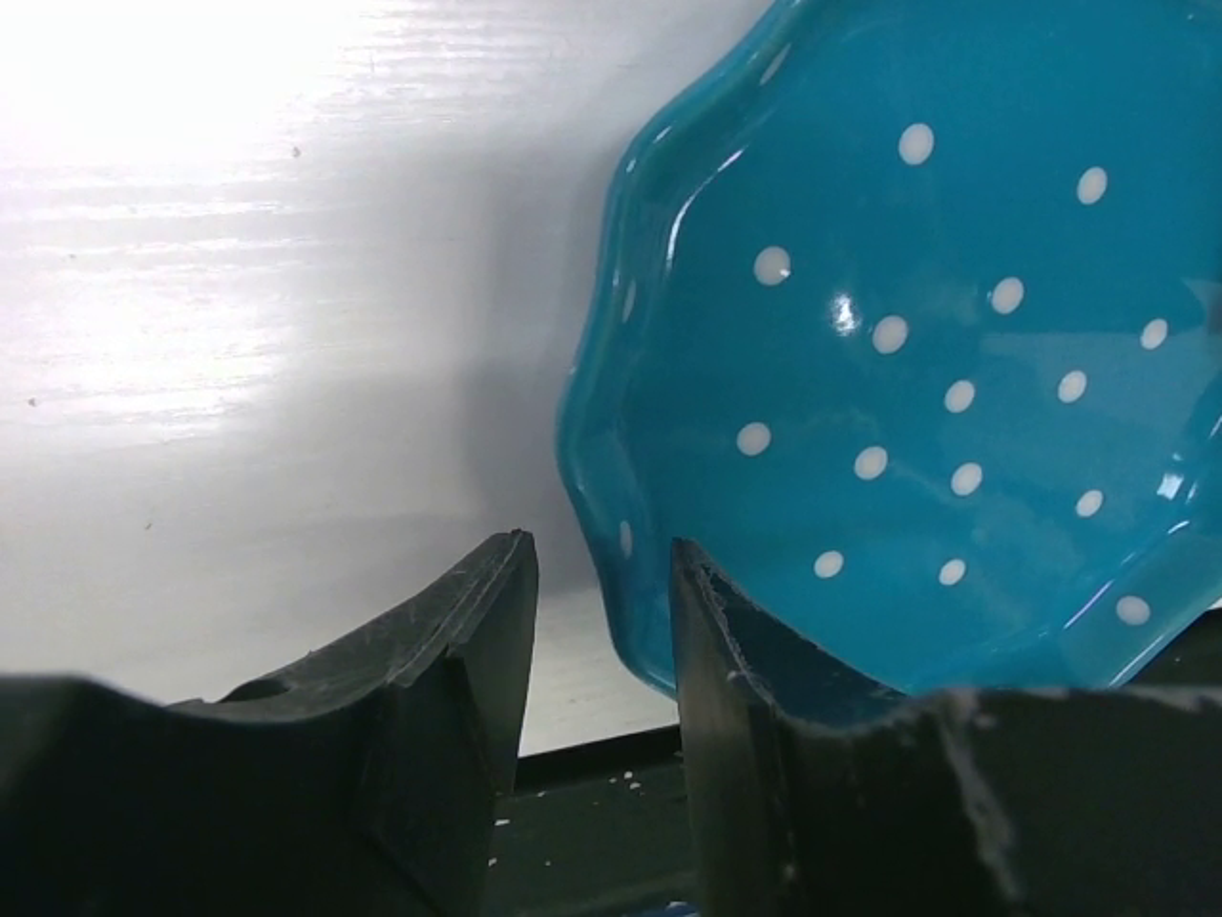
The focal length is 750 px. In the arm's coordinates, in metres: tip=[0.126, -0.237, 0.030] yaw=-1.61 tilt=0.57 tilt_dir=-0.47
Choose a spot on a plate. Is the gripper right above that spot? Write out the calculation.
Plate: at (898, 363)
Spot straight below the gripper: (582, 542)
Offset right in the picture ≈ 0.071 m
Offset up in the picture ≈ 0.033 m
Picture right, in the arm's axes = (cos(yaw), sin(yaw)) = (cos(-1.61), sin(-1.61)) = (-0.039, -0.999)
Picture up, in the arm's axes = (-sin(yaw), cos(yaw)) = (0.999, -0.039)
Move = offset right · picture right + offset up · picture up = 0.071 · (-0.039, -0.999) + 0.033 · (0.999, -0.039) = (0.030, -0.072) m
Target = tip + move = (0.126, -0.237) + (0.030, -0.072) = (0.156, -0.309) m
Distance to move = √(0.030² + (-0.072)²) = 0.078 m
Lined up (within 0.02 m)? 0.078 ≥ 0.02, so no
